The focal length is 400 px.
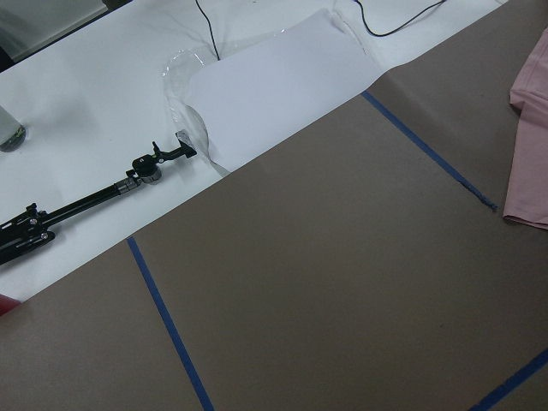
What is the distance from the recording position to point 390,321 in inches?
17.52

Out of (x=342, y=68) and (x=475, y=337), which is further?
(x=342, y=68)

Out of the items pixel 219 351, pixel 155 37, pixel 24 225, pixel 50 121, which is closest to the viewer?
pixel 219 351

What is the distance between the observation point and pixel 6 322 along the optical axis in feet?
1.73

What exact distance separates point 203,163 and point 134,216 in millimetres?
151

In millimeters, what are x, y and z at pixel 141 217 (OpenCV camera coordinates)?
(-229, 16, 686)

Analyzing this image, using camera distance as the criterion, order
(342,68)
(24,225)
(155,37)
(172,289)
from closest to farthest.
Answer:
(172,289), (24,225), (342,68), (155,37)

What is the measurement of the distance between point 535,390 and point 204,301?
36.6 centimetres

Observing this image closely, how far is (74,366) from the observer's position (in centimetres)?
48.3

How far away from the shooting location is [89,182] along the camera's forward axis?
29.13 inches

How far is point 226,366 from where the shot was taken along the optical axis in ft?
1.49

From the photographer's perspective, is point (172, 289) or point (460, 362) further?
point (172, 289)

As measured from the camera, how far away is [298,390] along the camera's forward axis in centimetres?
42.9

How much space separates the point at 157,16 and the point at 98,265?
66.3cm

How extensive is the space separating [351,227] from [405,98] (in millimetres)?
220

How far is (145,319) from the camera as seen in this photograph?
0.50 metres

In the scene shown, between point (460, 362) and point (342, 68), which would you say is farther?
point (342, 68)

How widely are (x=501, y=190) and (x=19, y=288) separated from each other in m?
0.74

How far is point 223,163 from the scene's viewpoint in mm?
703

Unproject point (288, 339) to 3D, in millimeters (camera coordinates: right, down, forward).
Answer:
(17, 151, 456)

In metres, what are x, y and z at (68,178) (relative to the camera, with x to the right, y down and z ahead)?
(-0.389, -0.056, 0.754)

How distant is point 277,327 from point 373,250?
14.8 centimetres

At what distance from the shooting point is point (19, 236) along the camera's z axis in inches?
26.32
